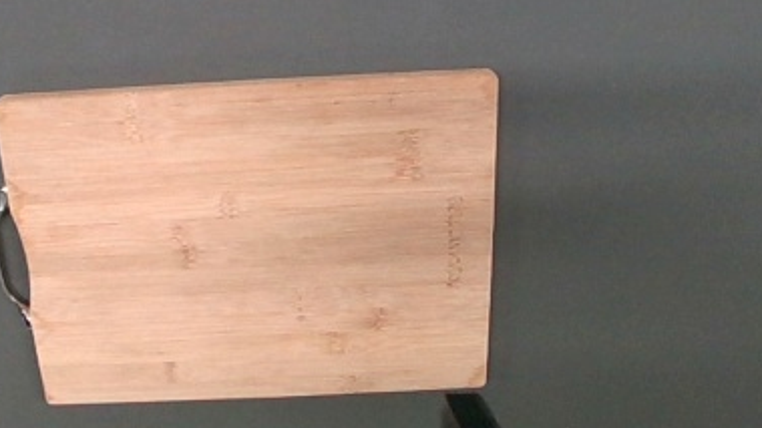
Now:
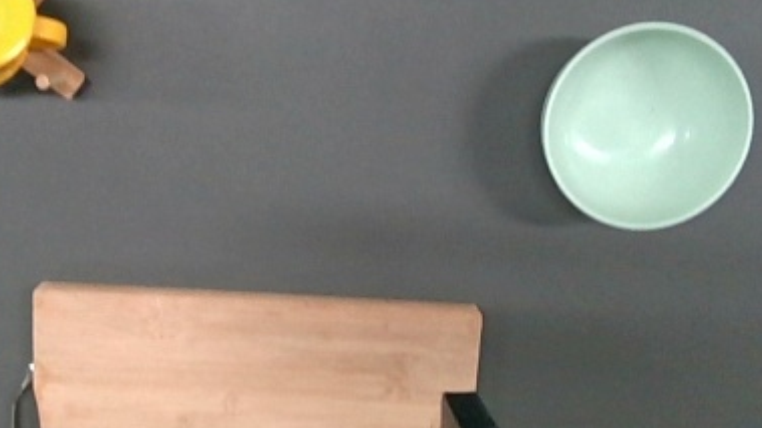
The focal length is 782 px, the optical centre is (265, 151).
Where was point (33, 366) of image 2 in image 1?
[6, 189]
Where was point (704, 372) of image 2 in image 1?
[749, 117]
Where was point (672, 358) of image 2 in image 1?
[713, 105]
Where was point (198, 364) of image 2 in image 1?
[186, 166]
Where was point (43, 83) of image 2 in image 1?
out of view
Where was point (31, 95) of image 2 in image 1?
out of view
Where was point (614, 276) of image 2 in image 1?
[646, 17]
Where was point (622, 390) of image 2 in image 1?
[657, 147]
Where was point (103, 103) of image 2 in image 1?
out of view
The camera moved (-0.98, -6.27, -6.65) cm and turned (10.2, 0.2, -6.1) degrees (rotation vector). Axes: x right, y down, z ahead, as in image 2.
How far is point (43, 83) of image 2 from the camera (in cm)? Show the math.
Match in image 1: out of view, so can't triangulate
Estimated depth ≈ 50.9 cm
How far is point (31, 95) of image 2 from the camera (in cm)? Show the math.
Match in image 1: out of view, so can't triangulate
Estimated depth ≈ 56.6 cm
